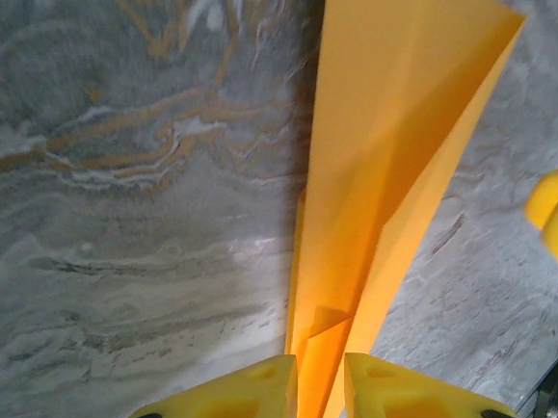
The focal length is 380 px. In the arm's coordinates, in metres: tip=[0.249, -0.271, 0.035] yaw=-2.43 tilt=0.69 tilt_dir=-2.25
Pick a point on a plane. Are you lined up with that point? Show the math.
Plane: at (385, 194)
Spot straight below the gripper: (268, 332)
Offset right in the picture: about 0.039 m
Offset up in the picture: about 0.036 m
Picture right, in the arm's axes = (cos(yaw), sin(yaw)) = (cos(-2.43), sin(-2.43)) = (-0.757, -0.653)
Picture up, in the arm's axes = (-sin(yaw), cos(yaw)) = (0.653, -0.757)
Move = offset right * picture right + offset up * picture up = 0.039 * (-0.757, -0.653) + 0.036 * (0.653, -0.757) = (-0.006, -0.053) m
New position = tip + move = (0.249, -0.271) + (-0.006, -0.053) = (0.243, -0.324) m
Distance to move = sqrt((-0.006)^2 + (-0.053)^2) = 0.053 m
Lined up (within 0.02 m)? 0.053 >= 0.02, so no
